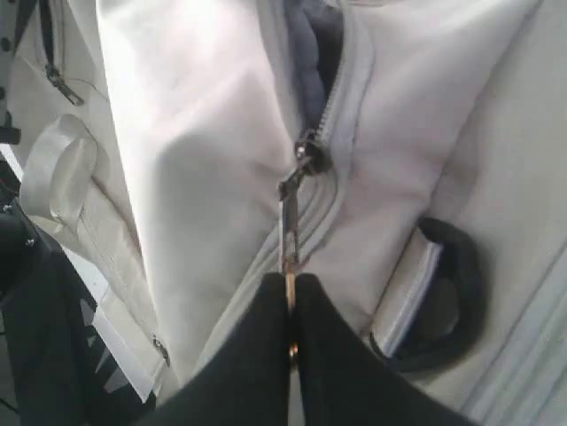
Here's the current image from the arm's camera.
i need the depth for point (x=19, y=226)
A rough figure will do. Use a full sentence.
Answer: Measured from the camera, point (x=19, y=226) is 52 cm away.
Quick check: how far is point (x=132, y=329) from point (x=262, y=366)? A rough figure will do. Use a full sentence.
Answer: The distance of point (x=132, y=329) from point (x=262, y=366) is about 38 cm.
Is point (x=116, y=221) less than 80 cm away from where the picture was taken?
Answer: Yes.
